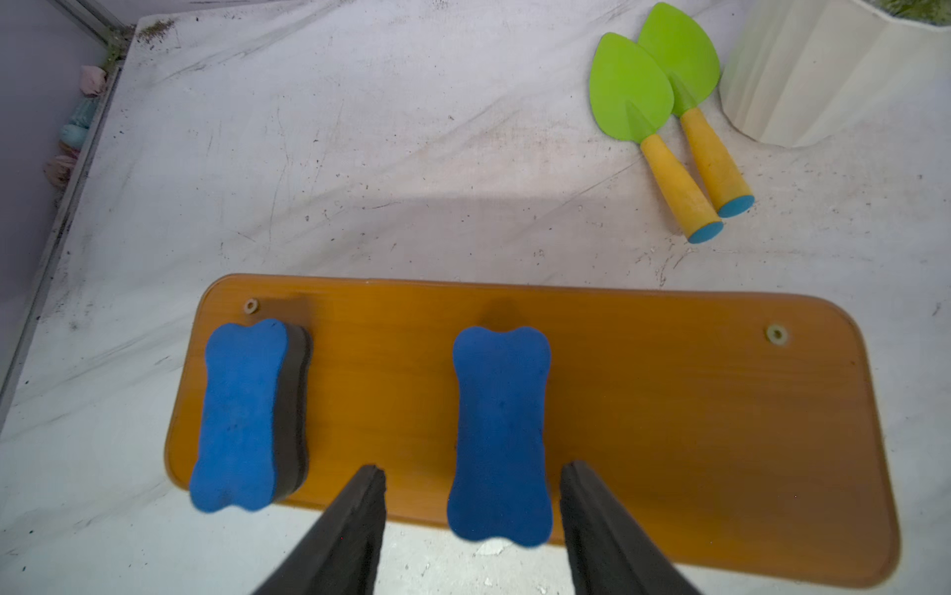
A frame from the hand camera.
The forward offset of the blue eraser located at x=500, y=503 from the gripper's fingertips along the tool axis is 1cm.
